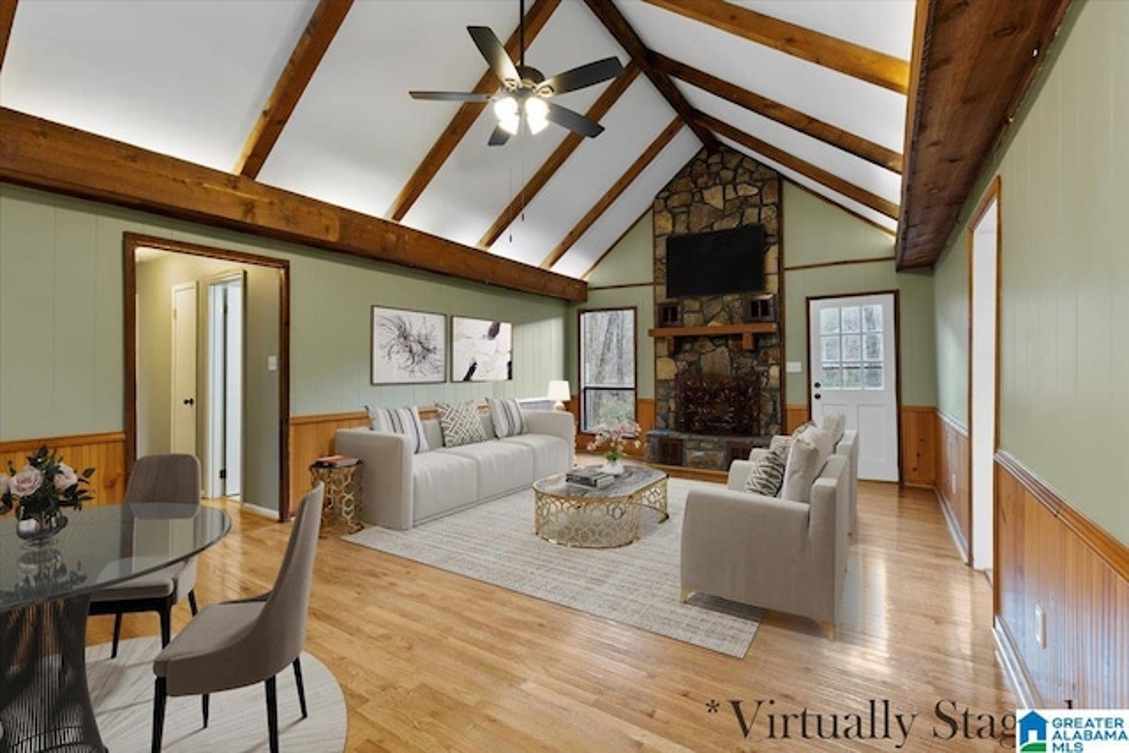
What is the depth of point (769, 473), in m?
2.855
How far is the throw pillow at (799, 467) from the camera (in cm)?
258.4
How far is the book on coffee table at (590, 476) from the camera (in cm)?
391.7
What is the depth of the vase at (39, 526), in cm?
175.2
